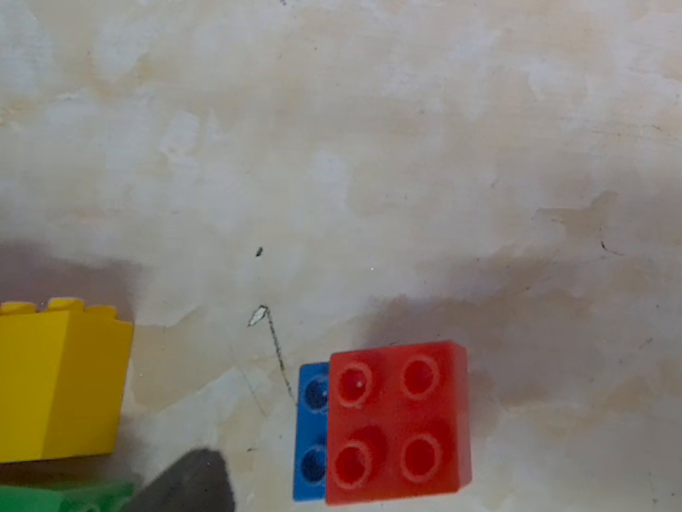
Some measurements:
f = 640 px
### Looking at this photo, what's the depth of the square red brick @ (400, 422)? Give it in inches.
Somewhere near 6.6 in.

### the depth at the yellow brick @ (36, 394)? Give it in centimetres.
Depth: 23.3 cm.

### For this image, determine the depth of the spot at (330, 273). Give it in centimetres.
Close to 24.3 cm.

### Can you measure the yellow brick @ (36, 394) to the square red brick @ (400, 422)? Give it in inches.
~4.7 in

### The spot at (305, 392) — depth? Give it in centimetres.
Maybe 19.2 cm.

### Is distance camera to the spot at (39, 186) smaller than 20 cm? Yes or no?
No.

